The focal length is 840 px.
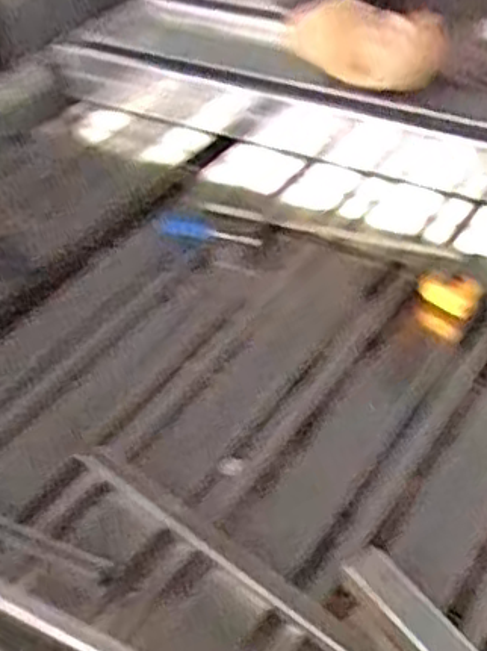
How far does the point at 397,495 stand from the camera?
37.88 inches

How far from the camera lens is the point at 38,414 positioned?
3.919 feet

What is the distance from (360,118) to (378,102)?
0.233 feet

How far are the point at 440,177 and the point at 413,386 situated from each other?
60.1 cm

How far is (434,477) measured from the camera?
3.251 feet

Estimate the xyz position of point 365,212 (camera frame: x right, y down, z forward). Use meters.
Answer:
(0.216, -0.195, 1.515)

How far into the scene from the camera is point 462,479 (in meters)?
0.99

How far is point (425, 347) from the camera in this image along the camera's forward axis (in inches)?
46.54

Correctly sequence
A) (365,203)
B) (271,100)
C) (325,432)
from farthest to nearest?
1. (271,100)
2. (365,203)
3. (325,432)

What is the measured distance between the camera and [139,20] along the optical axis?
2116 mm

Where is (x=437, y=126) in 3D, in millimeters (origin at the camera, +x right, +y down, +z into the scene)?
(357, -358, 1580)

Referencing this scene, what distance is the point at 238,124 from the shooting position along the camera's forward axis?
5.854 feet

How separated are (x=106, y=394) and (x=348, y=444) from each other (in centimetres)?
36.1

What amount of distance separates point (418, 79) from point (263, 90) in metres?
0.29

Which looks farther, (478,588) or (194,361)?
(194,361)

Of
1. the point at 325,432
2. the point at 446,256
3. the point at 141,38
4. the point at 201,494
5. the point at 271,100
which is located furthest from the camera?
the point at 141,38

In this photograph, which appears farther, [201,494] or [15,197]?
[15,197]

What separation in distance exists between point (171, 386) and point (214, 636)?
1.283 ft

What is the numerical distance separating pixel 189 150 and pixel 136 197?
0.15 meters

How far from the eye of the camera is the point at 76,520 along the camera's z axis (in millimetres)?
1012

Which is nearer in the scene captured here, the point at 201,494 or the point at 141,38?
the point at 201,494

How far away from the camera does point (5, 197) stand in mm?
1693

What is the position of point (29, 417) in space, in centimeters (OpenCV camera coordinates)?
(-29.4, 12.9, 119.1)
